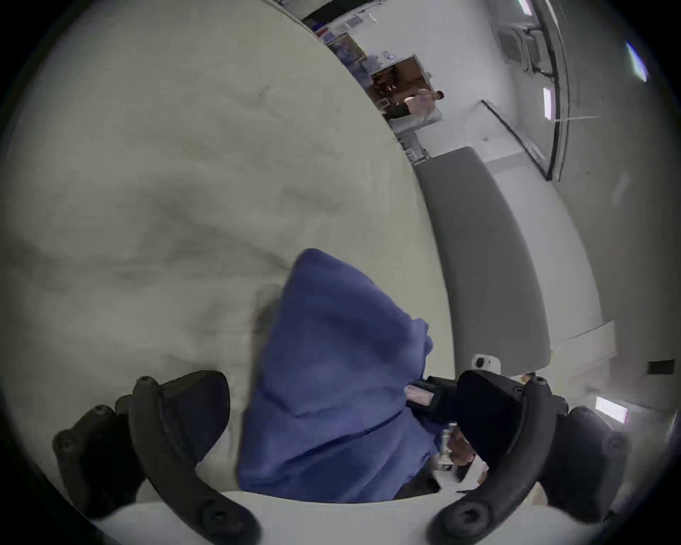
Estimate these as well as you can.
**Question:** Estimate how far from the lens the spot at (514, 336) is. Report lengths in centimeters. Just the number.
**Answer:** 65.9

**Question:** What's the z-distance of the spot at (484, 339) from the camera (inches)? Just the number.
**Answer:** 29.0

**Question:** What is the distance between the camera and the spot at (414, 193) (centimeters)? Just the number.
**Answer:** 85.7

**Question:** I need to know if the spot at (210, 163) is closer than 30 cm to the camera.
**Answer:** yes

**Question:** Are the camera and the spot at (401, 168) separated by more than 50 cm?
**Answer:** yes

